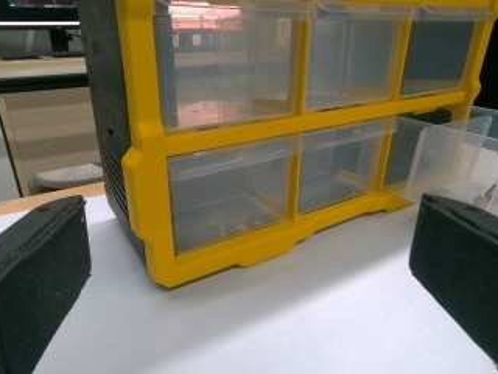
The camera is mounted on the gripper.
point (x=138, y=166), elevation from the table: 10.7 centimeters
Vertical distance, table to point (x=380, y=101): 12.2 centimeters
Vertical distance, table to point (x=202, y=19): 18.8 centimeters
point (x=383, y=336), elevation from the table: 0.0 centimeters
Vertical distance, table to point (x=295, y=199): 4.6 centimeters
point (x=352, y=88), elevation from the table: 13.6 centimeters
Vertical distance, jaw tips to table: 12.6 centimeters
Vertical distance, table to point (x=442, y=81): 13.4 centimeters
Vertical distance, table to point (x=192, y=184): 8.0 centimeters
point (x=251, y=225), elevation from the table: 3.0 centimeters
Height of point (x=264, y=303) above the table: 0.0 centimeters
